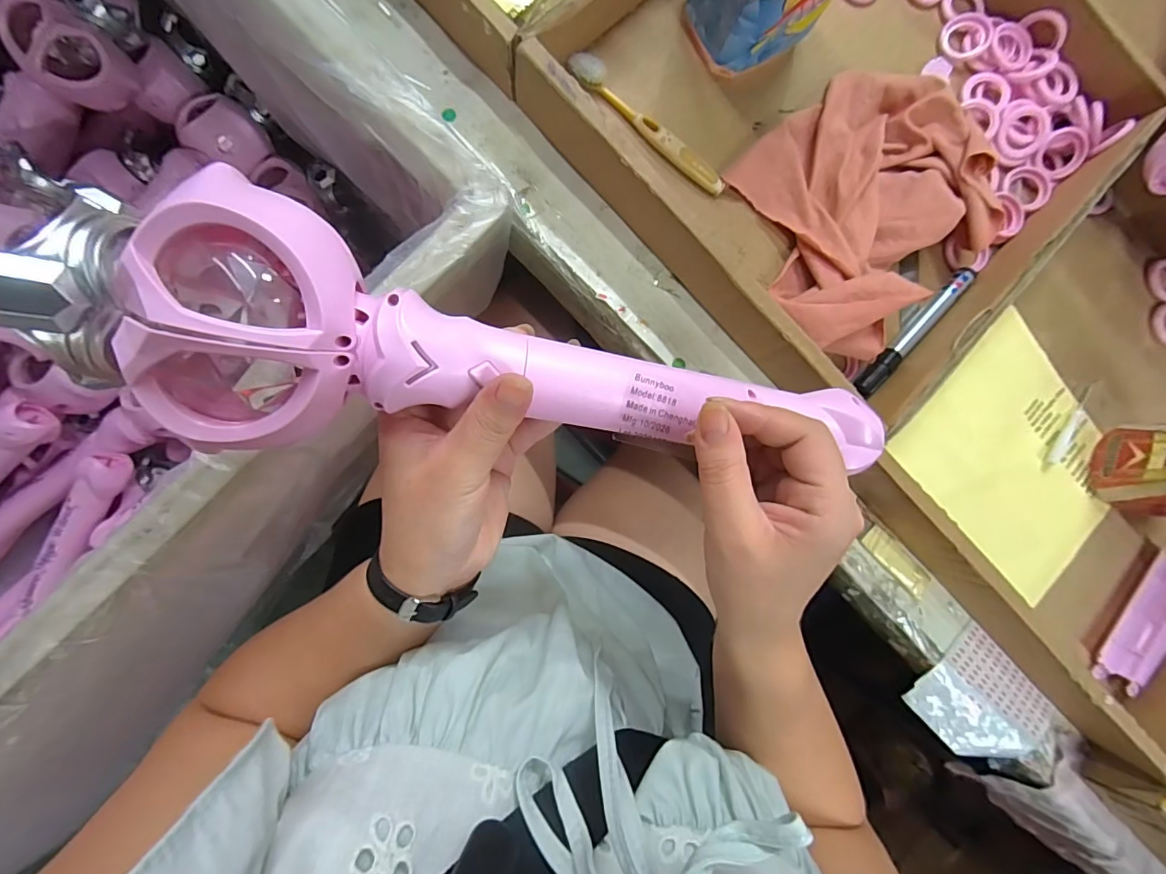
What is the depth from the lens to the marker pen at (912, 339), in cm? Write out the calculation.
Edge pixels: (974, 269), (858, 392)
True size across the view ≈ 13.1 cm
Apparent size = √((974 − 858)² + (392 − 269)²) = 169 px
Focal length ≈ 500 px
Distance from the camera = focal length × true size / apparent size = 500 × 13.1 / 169 = 38.8 cm
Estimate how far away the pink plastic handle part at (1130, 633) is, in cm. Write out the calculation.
Edge pixels: (1165, 556), (1094, 674)
True size across the view ≈ 11.5 cm
Apparent size = √((1165 − 1094)² + (674 − 556)²) = 138 px
Distance from the camera = focal length × true size / apparent size = 500 × 11.5 / 138 = 41.7 cm
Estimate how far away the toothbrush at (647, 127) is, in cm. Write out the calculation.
Edge pixels: (572, 55), (716, 196)
True size across the view ≈ 14.7 cm
Apparent size = √((716 − 572)² + (196 − 55)²) = 202 px
Distance from the camera = focal length × true size / apparent size = 500 × 14.7 / 202 = 36.4 cm
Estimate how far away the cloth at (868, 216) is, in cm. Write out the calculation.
Edge pixels: (771, 296), (965, 113)
True size across the view ≈ 19.7 cm
Apparent size = √((965 − 771)² + (296 − 113)²) = 267 px
Distance from the camera = focal length × true size / apparent size = 500 × 19.7 / 267 = 36.9 cm
